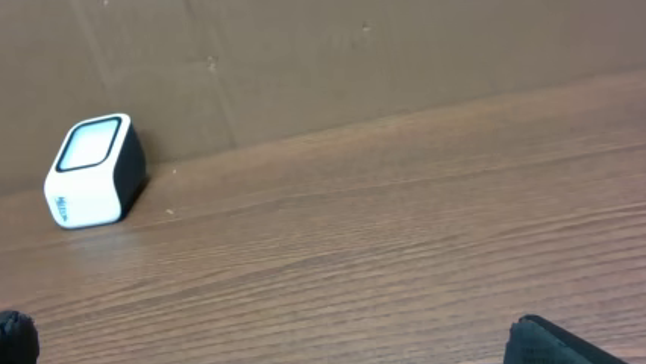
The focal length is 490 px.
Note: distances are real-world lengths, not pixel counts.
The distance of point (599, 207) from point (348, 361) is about 228 mm.
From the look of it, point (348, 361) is 315 mm from the camera.
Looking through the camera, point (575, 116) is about 522 mm away.
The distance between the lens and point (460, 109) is 593 mm.
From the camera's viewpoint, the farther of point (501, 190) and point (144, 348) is point (501, 190).
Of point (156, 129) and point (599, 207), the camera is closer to point (599, 207).
